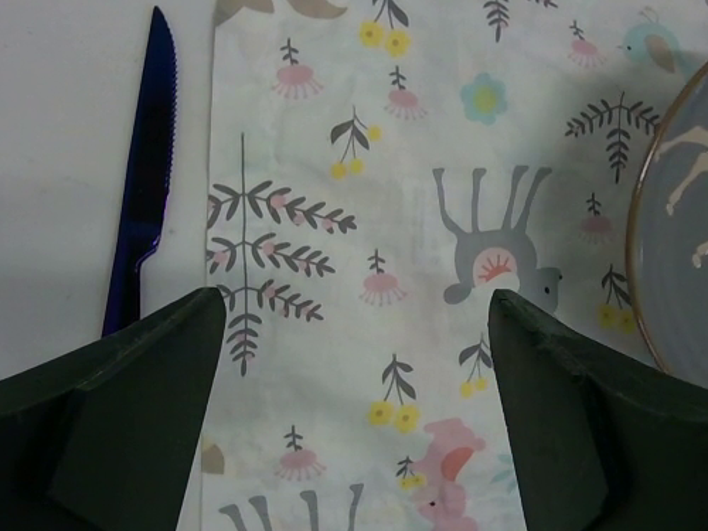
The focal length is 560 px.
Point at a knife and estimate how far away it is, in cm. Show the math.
Pixel: (149, 167)
Edge pixels: (126, 170), (169, 177)
Apparent span = √((169 − 126)² + (177 − 170)²) = 44 px
Real span ≈ 2.0 cm
Depth = focal length × real span / apparent span = 560 × 2.0 / 44 = 25.5 cm
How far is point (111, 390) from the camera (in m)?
0.088
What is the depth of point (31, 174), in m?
0.251
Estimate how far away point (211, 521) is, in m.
0.271
